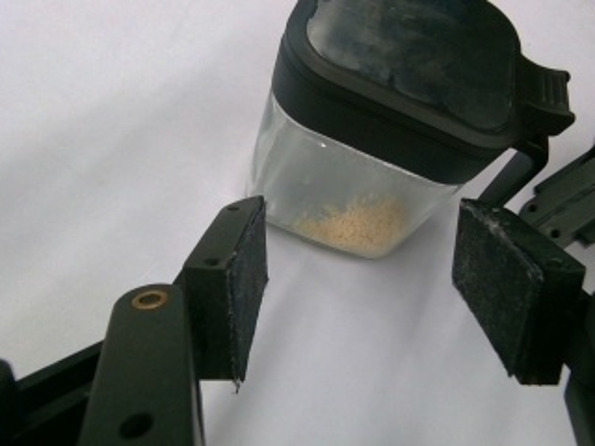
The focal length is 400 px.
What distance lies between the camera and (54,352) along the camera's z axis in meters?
0.137

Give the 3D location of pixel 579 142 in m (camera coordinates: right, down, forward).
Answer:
(0.189, -0.054, 0.258)

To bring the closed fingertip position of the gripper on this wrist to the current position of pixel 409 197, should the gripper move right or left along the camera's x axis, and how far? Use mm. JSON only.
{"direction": "right", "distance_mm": 22}

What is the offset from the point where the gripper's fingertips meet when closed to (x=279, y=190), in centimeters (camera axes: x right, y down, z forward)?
(-2.3, -1.9, 4.2)

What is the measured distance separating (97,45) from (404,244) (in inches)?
7.01

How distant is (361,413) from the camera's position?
0.491ft

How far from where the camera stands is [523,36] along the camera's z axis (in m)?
0.302

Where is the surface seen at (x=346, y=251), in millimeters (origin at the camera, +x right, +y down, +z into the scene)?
(22, 13, 175)

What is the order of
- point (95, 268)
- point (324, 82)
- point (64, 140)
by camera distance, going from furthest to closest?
point (64, 140)
point (95, 268)
point (324, 82)

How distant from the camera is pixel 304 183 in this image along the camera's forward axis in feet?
0.476

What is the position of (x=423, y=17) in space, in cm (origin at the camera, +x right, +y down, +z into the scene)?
(4.1, -6.7, 12.9)

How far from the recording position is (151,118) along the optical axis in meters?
0.189

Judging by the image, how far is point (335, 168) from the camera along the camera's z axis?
0.441ft

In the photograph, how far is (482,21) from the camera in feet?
0.450

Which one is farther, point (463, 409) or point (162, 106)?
point (162, 106)

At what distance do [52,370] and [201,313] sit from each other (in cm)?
2.4

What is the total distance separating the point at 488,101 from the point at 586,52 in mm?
284

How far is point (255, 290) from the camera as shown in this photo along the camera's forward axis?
0.097 meters

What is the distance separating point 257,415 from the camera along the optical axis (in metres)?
0.142

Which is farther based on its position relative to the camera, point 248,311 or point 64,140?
point 64,140

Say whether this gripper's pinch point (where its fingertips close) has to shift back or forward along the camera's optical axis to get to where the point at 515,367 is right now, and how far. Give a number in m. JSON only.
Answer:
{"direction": "back", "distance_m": 0.035}

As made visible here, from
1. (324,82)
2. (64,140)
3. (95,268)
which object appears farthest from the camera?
(64,140)

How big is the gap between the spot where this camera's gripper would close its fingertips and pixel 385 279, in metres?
0.073

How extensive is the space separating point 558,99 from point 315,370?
0.428ft

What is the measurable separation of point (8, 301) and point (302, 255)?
10.6 cm

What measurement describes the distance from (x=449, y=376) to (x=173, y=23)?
0.223 metres

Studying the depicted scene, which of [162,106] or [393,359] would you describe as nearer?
[393,359]
